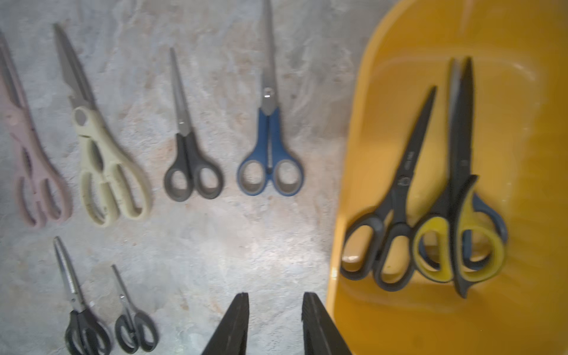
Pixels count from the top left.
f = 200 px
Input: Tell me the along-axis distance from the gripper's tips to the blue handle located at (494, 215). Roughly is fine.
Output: 84 mm
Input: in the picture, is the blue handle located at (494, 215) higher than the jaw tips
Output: yes
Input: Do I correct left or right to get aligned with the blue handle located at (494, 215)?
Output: right
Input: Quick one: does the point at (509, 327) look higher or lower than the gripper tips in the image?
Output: lower
